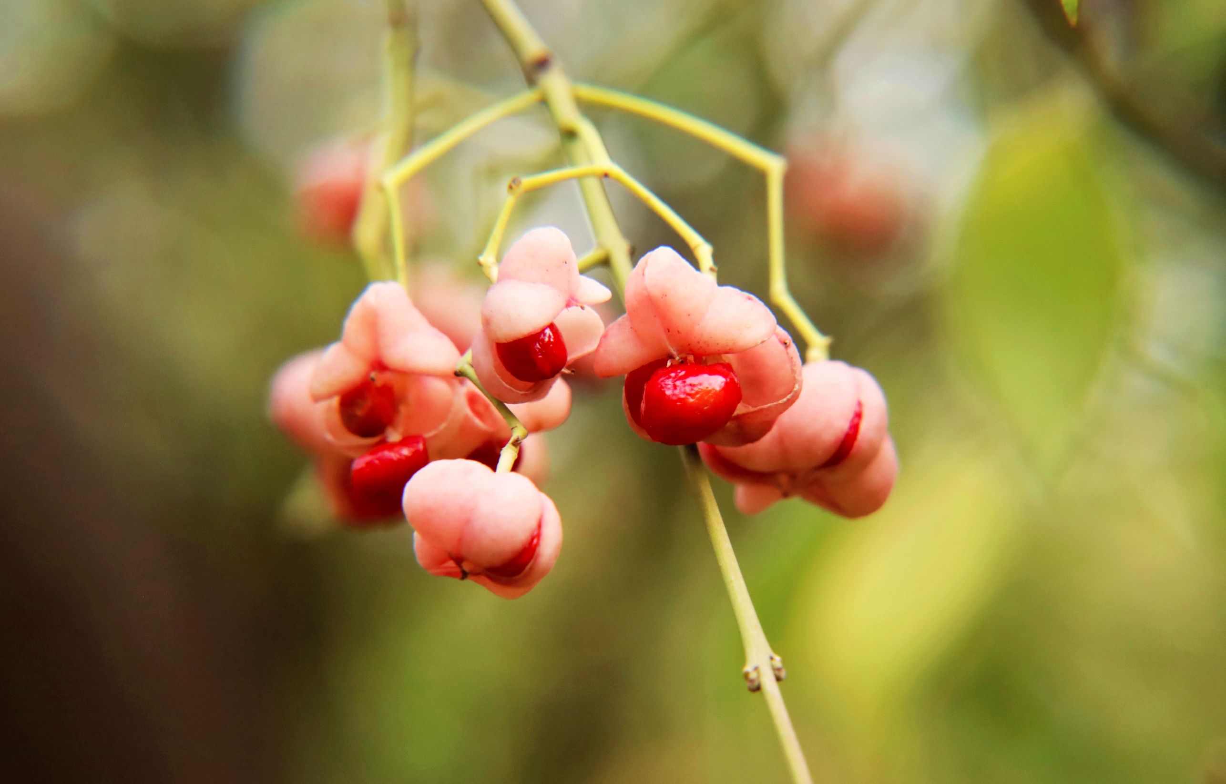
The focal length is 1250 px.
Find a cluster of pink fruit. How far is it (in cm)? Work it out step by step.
Pixel: (525, 360)
Opposite edges: (275, 414), (878, 394)
Size in pixels = √((878 - 275)² + (414 - 394)²) = 603 px
Physical size ≈ 4.3 cm
Depth = focal length × physical size / size in pixels = 1250 × 4.3 / 603 = 8.9 cm
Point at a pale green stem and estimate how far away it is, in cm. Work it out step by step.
Pixel: (749, 158)
Opposite edges: (590, 85), (828, 357)
Size in pixels = √((828 - 590)² + (357 - 85)²) = 361 px
Physical size ≈ 3.1 cm
Depth = focal length × physical size / size in pixels = 1250 × 3.1 / 361 = 10.7 cm
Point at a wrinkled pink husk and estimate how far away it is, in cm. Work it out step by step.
Pixel: (814, 447)
Opposite edges: (733, 482), (888, 415)
Size in pixels = √((888 - 733)² + (482 - 415)²) = 169 px
Physical size ≈ 1.3 cm
Depth = focal length × physical size / size in pixels = 1250 × 1.3 / 169 = 9.6 cm
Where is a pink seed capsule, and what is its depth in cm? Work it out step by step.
Pixel: (482, 525)
Opposite edges: (405, 488), (554, 560)
Size in pixels = √((554 - 405)² + (560 - 488)²) = 165 px
Physical size ≈ 1.1 cm
Depth = focal length × physical size / size in pixels = 1250 × 1.1 / 165 = 8.3 cm
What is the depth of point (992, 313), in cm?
13.2
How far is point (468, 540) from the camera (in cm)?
8.3
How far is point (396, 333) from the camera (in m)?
0.093
